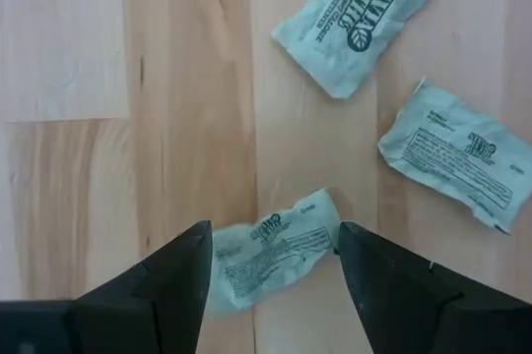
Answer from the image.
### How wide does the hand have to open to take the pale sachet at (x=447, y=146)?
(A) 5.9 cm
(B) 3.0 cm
(B)

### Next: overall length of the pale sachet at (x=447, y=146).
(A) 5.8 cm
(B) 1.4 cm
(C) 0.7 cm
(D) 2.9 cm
(A)

